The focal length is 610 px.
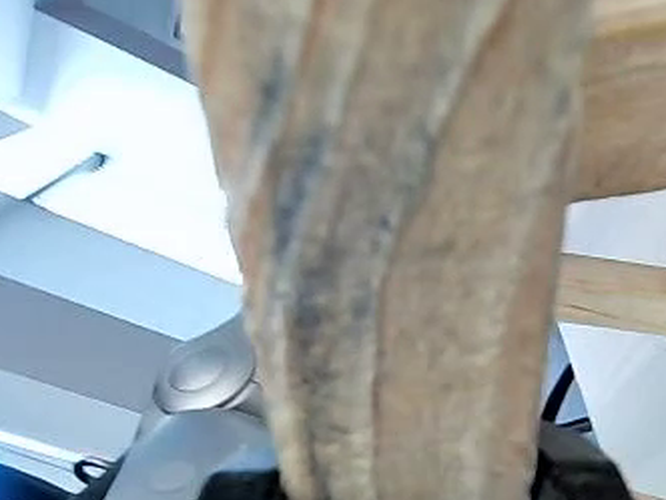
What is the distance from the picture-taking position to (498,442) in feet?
0.213

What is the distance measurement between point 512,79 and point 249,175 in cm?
2.7

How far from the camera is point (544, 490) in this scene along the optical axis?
0.221 feet

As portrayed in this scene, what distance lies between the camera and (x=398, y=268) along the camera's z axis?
63 mm

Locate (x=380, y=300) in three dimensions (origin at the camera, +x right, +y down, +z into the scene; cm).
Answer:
(0.5, 0.5, 6.3)

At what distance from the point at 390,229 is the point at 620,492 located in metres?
0.041

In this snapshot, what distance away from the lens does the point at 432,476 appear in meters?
0.067

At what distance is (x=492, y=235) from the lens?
0.199 feet

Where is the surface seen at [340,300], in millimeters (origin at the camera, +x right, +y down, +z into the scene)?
(1, 5, 64)

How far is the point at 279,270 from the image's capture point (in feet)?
0.213

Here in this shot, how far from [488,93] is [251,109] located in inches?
0.87

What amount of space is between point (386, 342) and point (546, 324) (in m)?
0.017

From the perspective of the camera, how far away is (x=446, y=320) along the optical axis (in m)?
0.063

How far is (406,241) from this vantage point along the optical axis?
0.062 metres

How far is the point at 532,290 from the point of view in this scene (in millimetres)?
61

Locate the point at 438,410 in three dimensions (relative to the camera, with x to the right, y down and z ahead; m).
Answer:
(0.011, 0.018, 0.065)
